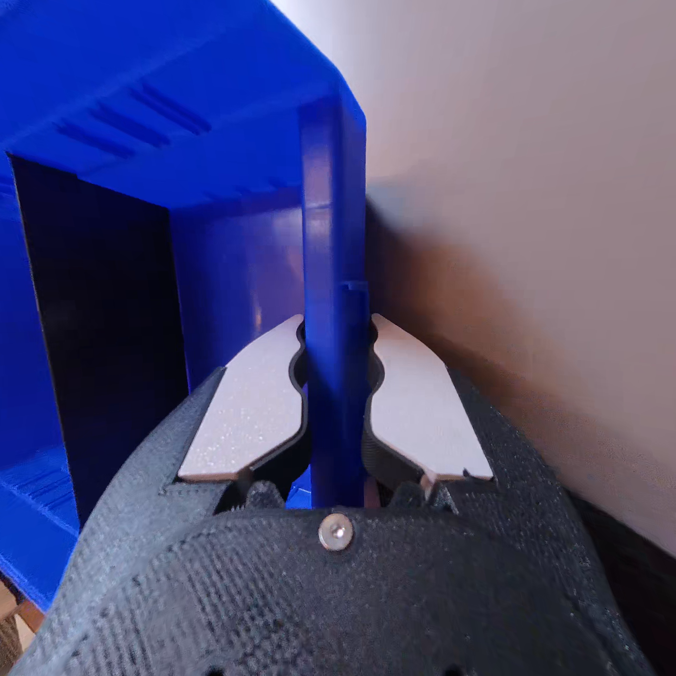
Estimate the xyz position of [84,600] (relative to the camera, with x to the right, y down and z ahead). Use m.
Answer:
(-0.040, 0.041, 0.045)

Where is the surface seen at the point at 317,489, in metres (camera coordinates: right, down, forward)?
(-0.009, 0.064, 0.120)

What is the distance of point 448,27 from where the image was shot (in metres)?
0.113

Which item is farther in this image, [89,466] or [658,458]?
[89,466]

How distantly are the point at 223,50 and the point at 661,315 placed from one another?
0.163 m

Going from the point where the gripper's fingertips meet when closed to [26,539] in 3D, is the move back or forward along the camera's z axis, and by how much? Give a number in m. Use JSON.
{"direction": "forward", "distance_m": 0.018}

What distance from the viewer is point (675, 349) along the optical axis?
101mm

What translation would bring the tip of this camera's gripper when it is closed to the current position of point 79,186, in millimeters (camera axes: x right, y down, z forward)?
(-135, -70, 4)

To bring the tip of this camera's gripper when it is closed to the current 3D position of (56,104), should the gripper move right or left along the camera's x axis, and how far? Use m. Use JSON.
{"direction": "left", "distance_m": 0.097}

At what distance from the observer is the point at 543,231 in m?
0.112

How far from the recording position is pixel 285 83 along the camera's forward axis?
0.086 m

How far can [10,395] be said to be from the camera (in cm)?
22.9

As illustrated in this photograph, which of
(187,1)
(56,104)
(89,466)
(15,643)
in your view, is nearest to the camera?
(187,1)

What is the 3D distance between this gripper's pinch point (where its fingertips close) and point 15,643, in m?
2.937

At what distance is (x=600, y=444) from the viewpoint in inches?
4.52

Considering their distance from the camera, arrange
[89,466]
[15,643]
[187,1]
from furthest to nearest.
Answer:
1. [15,643]
2. [89,466]
3. [187,1]

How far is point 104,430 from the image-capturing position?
0.545 ft

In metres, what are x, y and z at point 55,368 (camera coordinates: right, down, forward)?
(-0.143, 0.015, 0.144)

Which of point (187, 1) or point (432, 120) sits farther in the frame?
point (432, 120)

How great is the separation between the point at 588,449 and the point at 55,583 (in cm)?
25.4

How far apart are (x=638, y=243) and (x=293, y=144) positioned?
132 mm

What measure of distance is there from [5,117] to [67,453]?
5.98 inches

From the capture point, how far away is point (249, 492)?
0.195ft

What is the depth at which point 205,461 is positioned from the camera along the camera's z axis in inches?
2.57

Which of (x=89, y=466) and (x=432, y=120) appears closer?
(x=432, y=120)

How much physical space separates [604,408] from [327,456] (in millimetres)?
111
